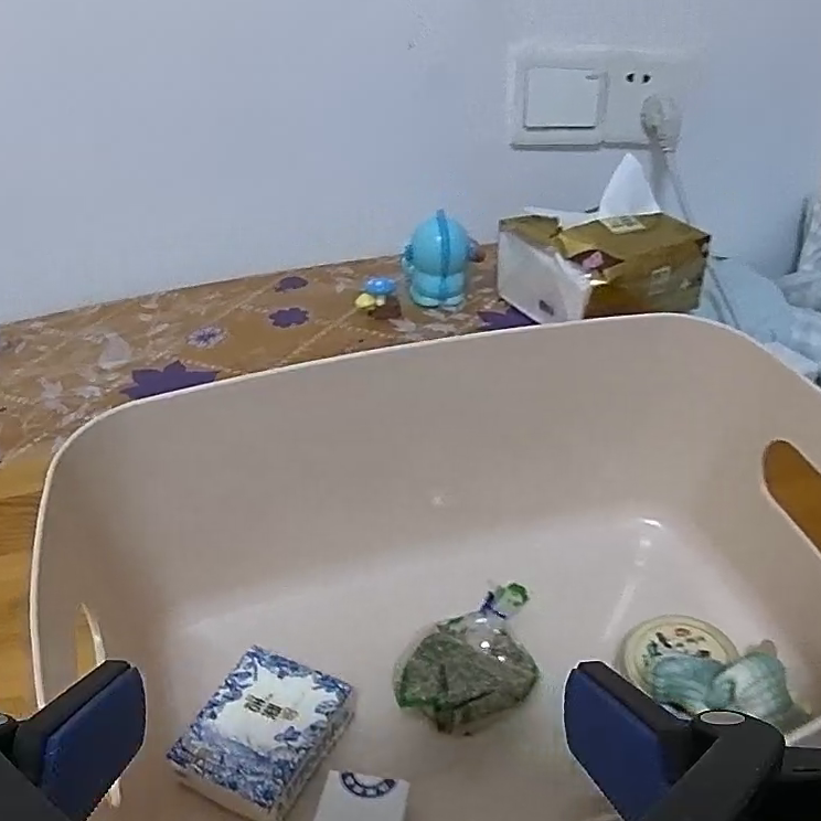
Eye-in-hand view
**Question:** How wide should I open the fingers to get around the blue-and-white box?
**Answer:** 51 mm.

**Question:** Along the viewing direction, how far away is the blue-and-white box?
**Answer:** 300 mm.

